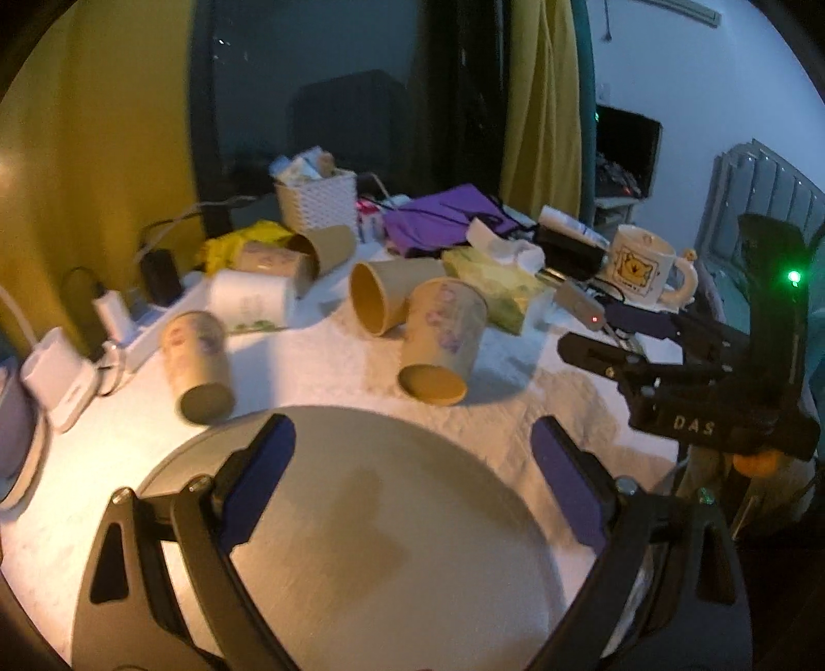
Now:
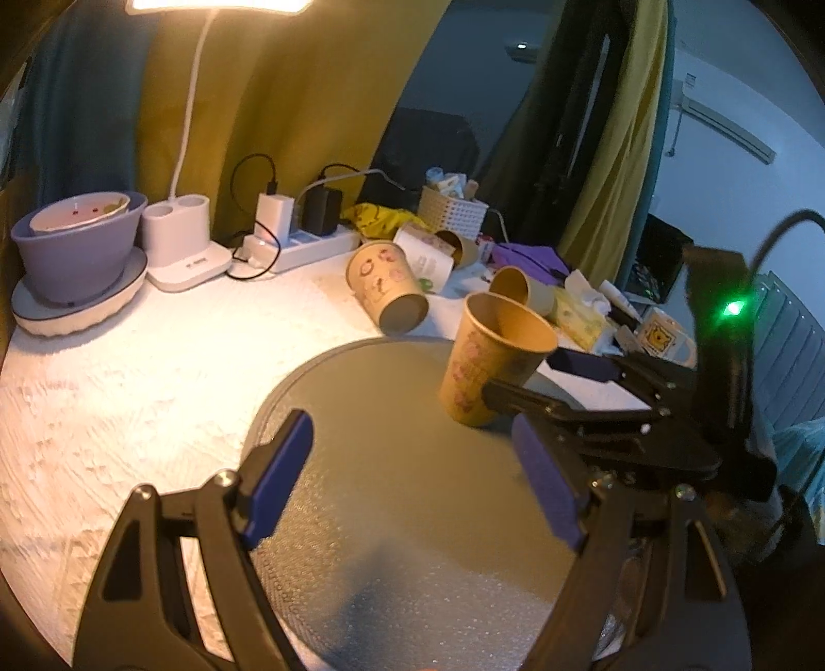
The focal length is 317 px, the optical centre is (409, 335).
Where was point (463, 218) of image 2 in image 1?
[324, 203]
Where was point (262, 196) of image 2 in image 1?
[93, 303]
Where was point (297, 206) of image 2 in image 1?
[134, 288]
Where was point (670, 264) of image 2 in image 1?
[641, 154]
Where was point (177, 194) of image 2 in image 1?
[38, 339]
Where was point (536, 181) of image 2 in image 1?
[453, 111]
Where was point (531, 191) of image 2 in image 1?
[451, 123]
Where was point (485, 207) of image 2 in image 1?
[352, 176]
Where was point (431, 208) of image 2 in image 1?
[287, 206]
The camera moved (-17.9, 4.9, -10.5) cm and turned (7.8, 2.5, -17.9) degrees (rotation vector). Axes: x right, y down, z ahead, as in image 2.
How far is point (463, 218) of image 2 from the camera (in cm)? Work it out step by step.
Match in image 1: (324, 203)
Lens distortion: too large to triangulate
Depth ~ 53.4 cm
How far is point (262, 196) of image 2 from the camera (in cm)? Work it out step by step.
Match in image 1: (93, 303)
Lens distortion: too large to triangulate
Depth ~ 33.6 cm
